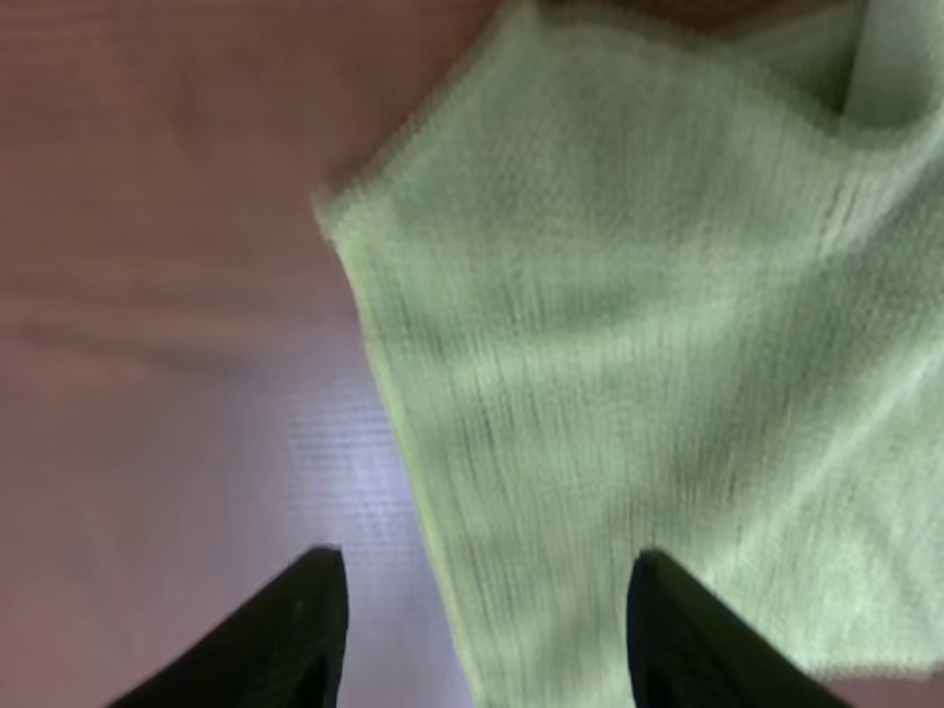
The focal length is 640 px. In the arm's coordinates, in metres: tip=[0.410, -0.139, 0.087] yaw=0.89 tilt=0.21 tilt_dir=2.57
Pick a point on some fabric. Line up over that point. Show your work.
Fabric: pixel (732, 303)
Going straight down, the gripper lands at: (484, 388)
Offset right in the picture ≈ 0.070 m
Offset up in the picture ≈ 0.027 m
Picture right, in the arm's axes = (cos(yaw), sin(yaw)) = (cos(0.89), sin(0.89)) = (0.629, 0.777)
Picture up, in the arm's axes = (-sin(yaw), cos(yaw)) = (-0.777, 0.629)
Move = offset right * picture right + offset up * picture up = 0.070 * (0.629, 0.777) + 0.027 * (-0.777, 0.629) = (0.023, 0.071) m
Goal = tip + move = (0.410, -0.139) + (0.023, 0.071) = (0.433, -0.068) m
Distance to move = sqrt(0.023^2 + 0.071^2) = 0.075 m
Already lined up (within 0.02 m)? 0.075 >= 0.02, so no
